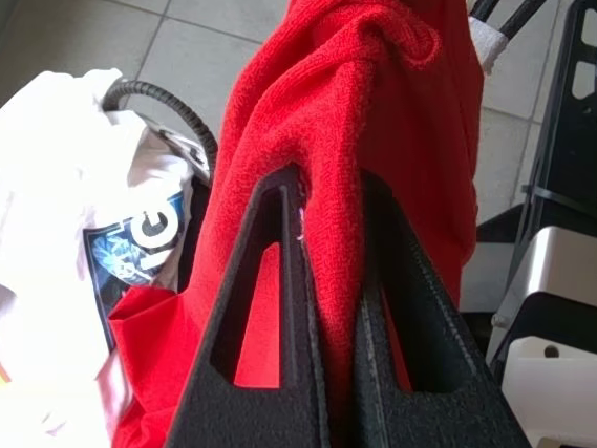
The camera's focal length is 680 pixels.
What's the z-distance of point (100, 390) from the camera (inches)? 24.4 in
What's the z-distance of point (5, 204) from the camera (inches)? 25.7 in
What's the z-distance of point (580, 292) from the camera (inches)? 20.1 in
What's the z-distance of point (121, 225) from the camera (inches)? 25.9 in
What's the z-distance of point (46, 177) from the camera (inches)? 25.9 in
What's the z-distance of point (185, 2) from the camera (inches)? 44.6 in
